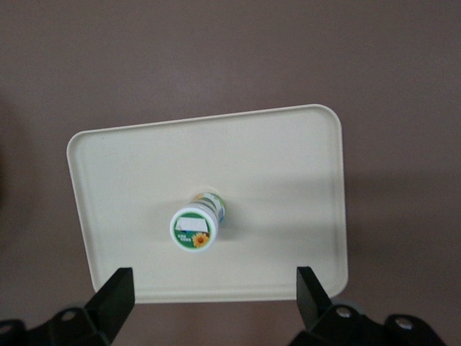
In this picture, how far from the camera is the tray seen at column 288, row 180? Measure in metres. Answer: 0.379 m, roughly.
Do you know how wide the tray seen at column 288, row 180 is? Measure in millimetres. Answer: 275 mm wide.
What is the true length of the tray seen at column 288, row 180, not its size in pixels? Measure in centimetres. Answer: My estimate is 38.7 cm.
